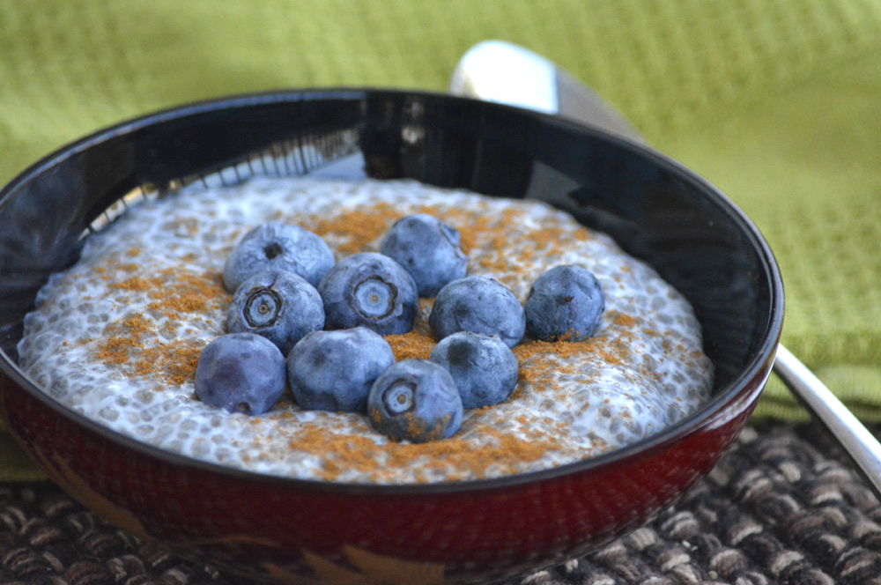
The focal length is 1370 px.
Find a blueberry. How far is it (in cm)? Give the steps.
Location: (277, 254)
Opposite edges: (226, 260), (329, 248)
Span in pixels = sqrt((329 - 226)^2 + (260 - 248)^2) = 104 px
Actual span ≈ 1.6 cm
Distance from the camera = focal length * actual span / span in pixels = 1370 * 1.6 / 104 = 21.1 cm
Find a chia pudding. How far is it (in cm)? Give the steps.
Location: (182, 305)
Opposite edges: (29, 315), (706, 358)
Span in pixels = sqrt((706 - 29)^2 + (358 - 315)^2) = 678 px
Actual span ≈ 10.0 cm
Distance from the camera = focal length * actual span / span in pixels = 1370 * 10.0 / 678 = 20.2 cm
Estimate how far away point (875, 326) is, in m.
0.252
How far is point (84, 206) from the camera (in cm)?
22.8
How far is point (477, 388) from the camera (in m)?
0.189
